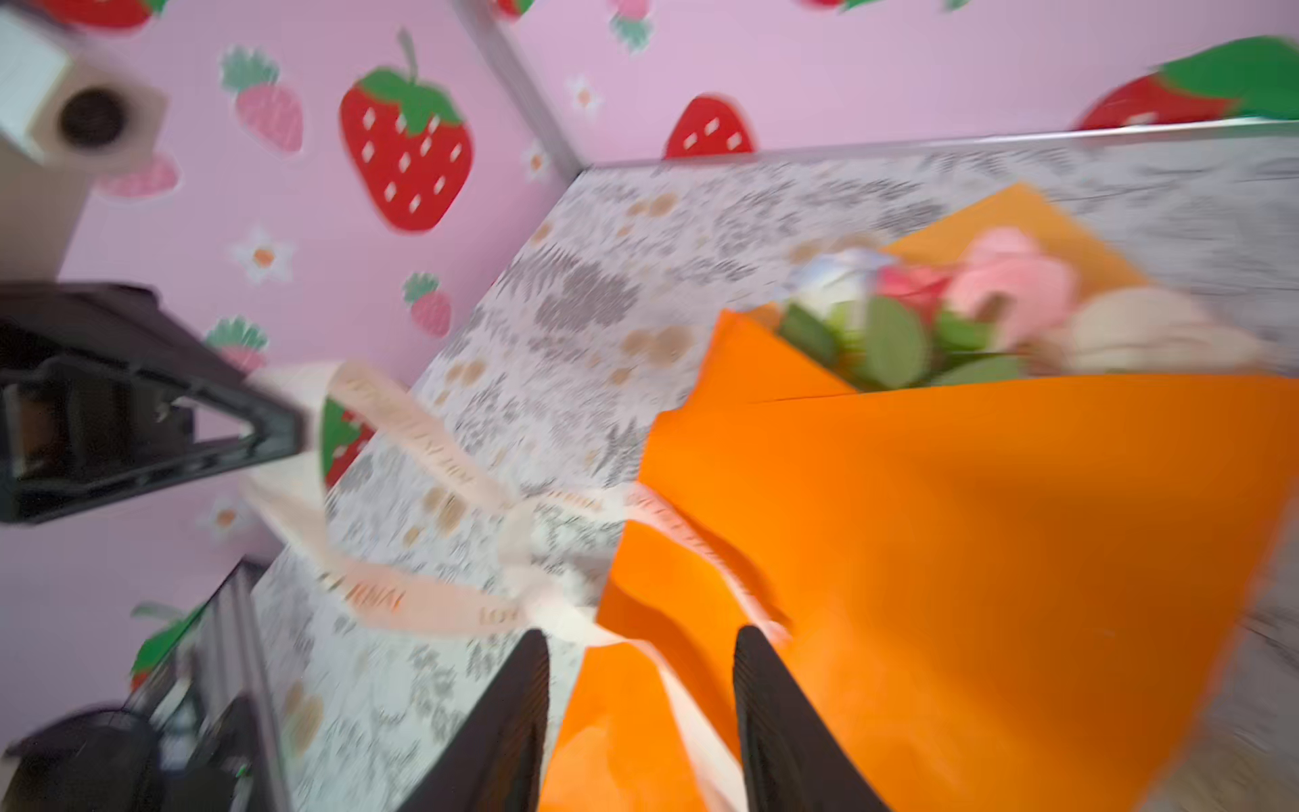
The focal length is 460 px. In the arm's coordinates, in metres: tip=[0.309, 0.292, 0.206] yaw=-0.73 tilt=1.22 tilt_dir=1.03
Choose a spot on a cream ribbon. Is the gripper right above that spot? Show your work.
Cream ribbon: pixel (421, 436)
Where the gripper would land: (818, 745)
Gap right in the image ≈ -0.105 m
Gap up in the image ≈ 0.090 m
Image right, in the arm's axes = (cos(yaw), sin(yaw)) = (cos(-0.73), sin(-0.73)) = (0.745, -0.667)
Image up, in the arm's axes = (-sin(yaw), cos(yaw)) = (0.667, 0.745)
Move = gap right × image right + gap up × image up = -0.105 × (0.745, -0.667) + 0.090 × (0.667, 0.745) = (-0.018, 0.137) m
New position = tip + move = (0.309, 0.292) + (-0.018, 0.137) = (0.291, 0.429) m
Length of the move = √((-0.018)² + 0.137²) = 0.138 m
Lined up (within 0.02 m)? 0.138 ≥ 0.02, so no
